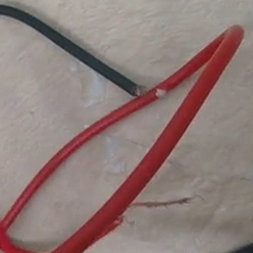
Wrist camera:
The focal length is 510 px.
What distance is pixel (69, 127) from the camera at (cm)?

approx. 15.5 cm

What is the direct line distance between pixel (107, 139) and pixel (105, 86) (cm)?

approx. 1.5 cm

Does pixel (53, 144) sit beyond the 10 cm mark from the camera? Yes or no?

yes

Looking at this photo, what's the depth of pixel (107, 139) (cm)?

approx. 14.9 cm

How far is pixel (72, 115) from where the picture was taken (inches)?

approx. 6.1 in

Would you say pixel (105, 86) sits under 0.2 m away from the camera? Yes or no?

yes

